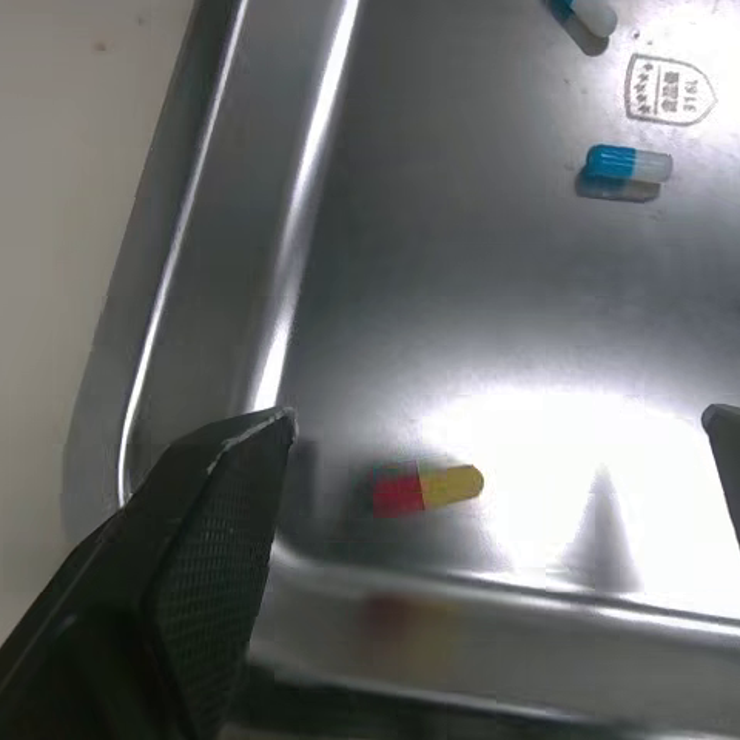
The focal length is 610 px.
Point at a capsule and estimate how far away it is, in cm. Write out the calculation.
Pixel: (609, 162)
Opposite edges: (587, 161), (673, 167)
Apparent span = √((673 − 587)² + (167 − 161)²) = 86 px
Physical span ≈ 2.1 cm
Depth = focal length × physical span ÷ apparent span = 610 × 2.1 ÷ 86 = 14.9 cm
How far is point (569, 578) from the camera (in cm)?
12.1
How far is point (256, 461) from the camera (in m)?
0.084
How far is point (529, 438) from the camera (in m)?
0.127
